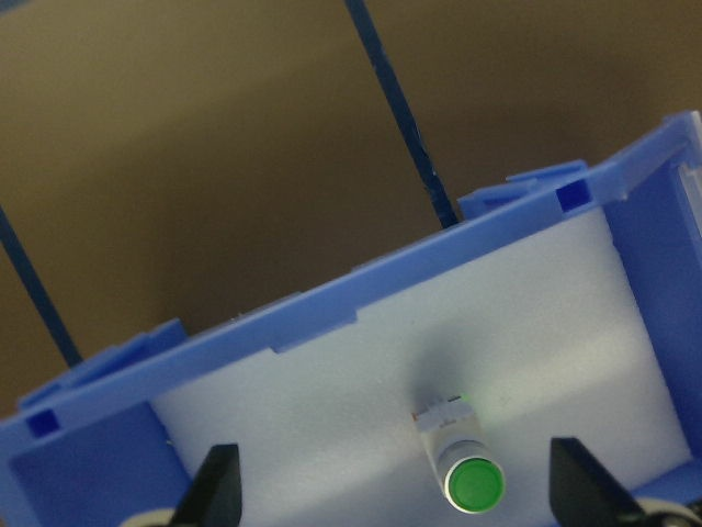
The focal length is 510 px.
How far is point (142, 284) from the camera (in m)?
0.299
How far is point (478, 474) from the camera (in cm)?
25.9
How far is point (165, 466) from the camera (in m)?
0.290
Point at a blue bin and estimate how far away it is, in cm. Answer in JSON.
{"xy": [329, 318], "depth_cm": 17.2}
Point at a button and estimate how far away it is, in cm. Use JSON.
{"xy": [466, 468], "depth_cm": 25.8}
